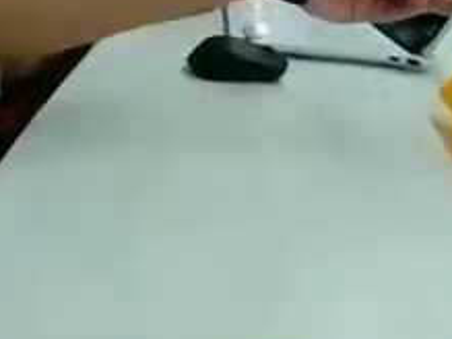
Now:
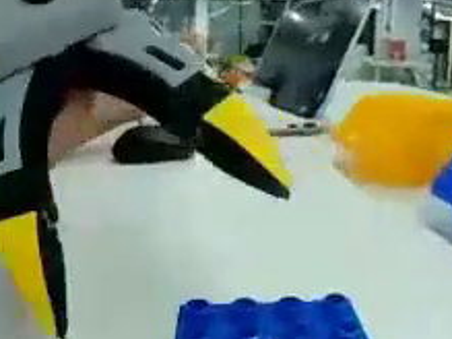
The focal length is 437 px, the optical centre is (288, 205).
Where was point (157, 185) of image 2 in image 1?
[235, 118]
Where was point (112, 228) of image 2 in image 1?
[173, 175]
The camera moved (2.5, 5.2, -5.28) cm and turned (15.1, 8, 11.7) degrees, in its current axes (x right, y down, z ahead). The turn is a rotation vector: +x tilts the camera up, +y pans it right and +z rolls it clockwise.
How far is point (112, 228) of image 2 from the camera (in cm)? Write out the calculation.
Same point in image 1: (173, 175)
Lens distortion: too large to triangulate
Depth by eye ≈ 30.3 cm
